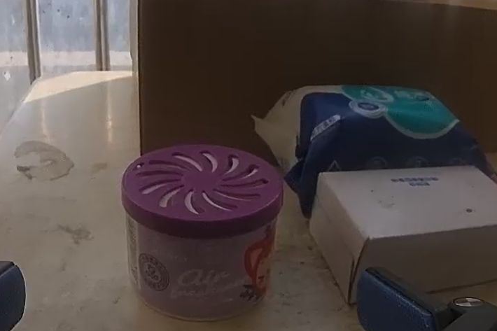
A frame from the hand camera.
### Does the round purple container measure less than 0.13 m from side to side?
Yes

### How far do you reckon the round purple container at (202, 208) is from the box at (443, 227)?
0.104 m

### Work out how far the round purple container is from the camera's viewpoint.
0.194 m

